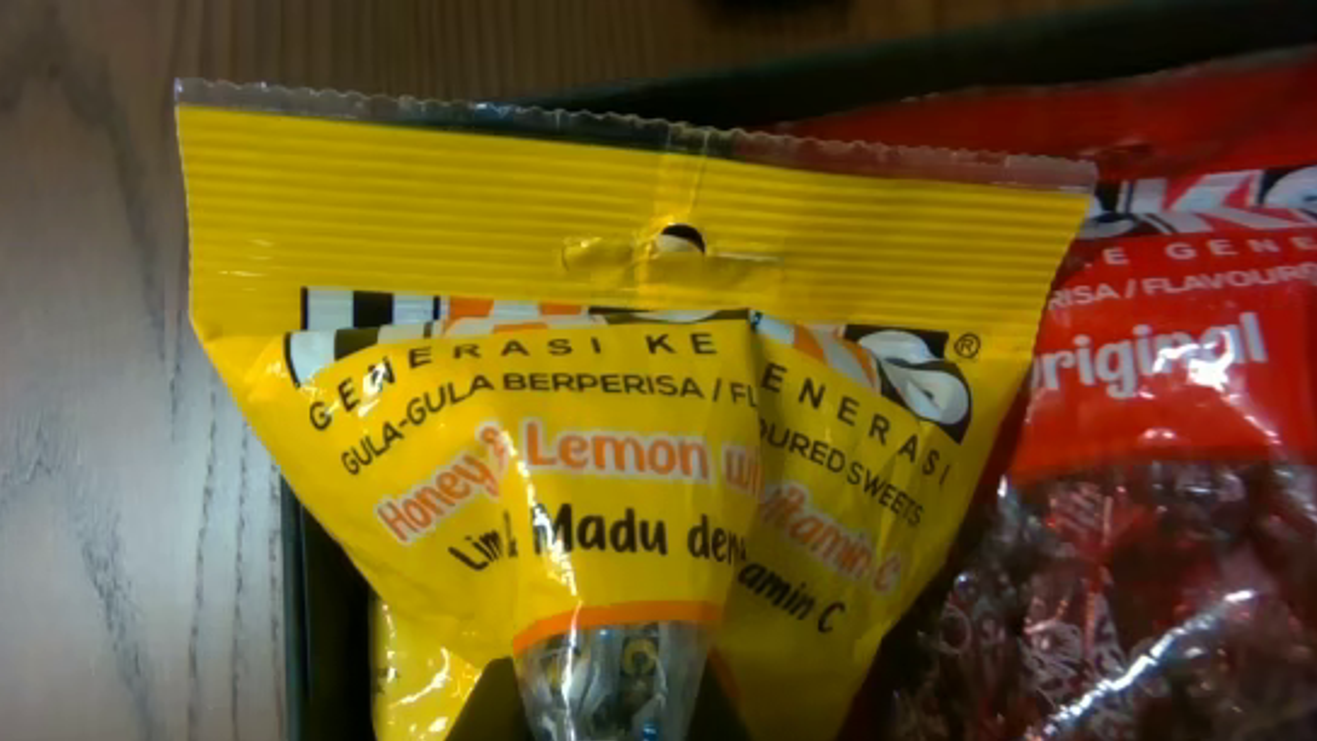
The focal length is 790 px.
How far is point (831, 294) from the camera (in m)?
0.104
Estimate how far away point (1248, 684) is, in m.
0.107
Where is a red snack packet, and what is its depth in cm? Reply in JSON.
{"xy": [1126, 717], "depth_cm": 11.1}
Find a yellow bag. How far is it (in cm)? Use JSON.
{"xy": [587, 451], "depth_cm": 8.5}
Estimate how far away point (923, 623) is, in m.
0.120
